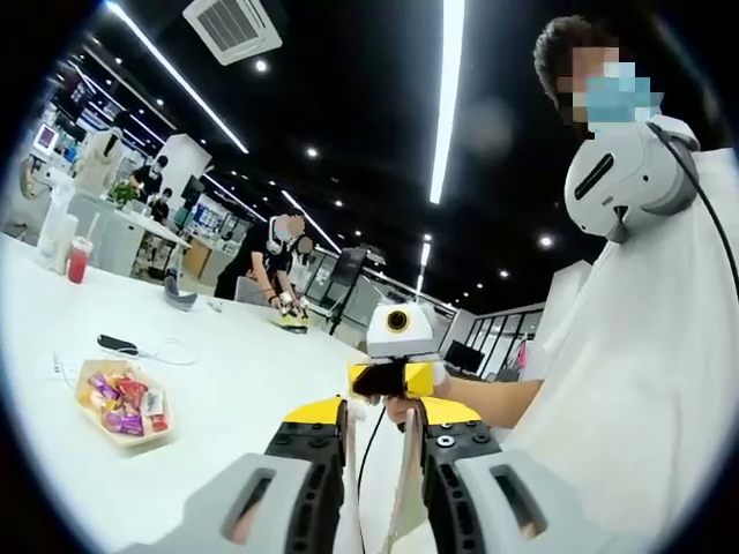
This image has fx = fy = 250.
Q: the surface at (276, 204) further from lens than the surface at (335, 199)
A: Yes.
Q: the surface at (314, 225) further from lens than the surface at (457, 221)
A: Yes.
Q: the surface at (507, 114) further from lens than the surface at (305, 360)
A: Yes.
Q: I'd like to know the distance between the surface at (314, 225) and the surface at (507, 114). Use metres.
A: Roughly 4.63 meters.
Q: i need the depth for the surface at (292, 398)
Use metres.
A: Roughly 0.65 meters.
